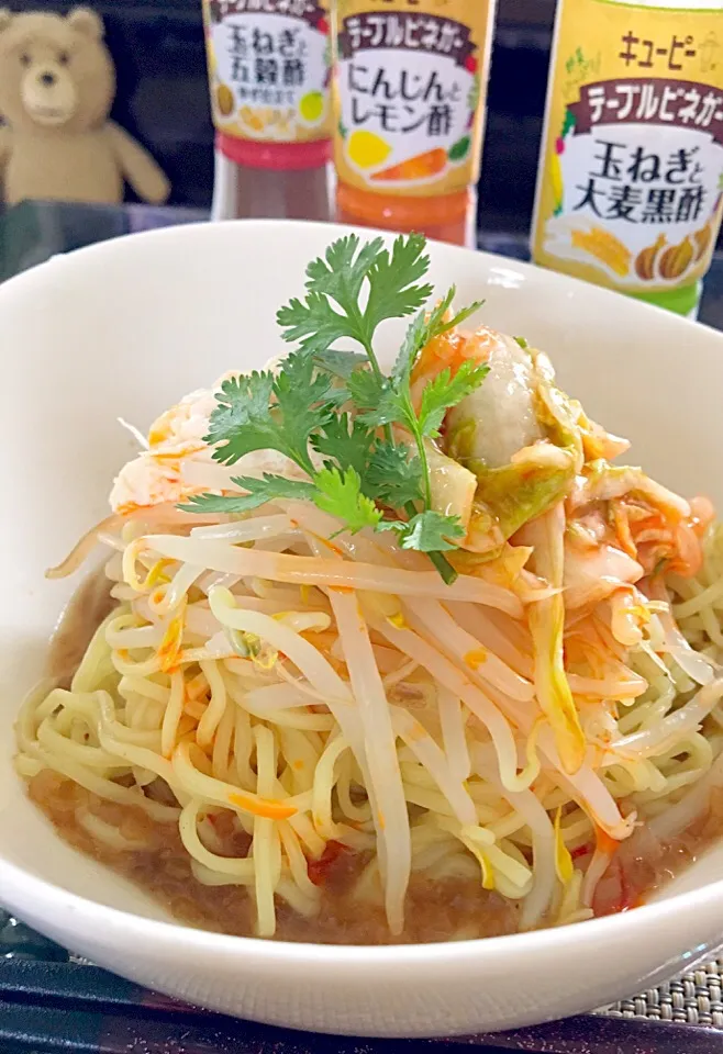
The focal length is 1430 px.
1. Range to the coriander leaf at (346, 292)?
367 millimetres
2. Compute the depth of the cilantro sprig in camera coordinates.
352 millimetres
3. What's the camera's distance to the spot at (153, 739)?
361 millimetres
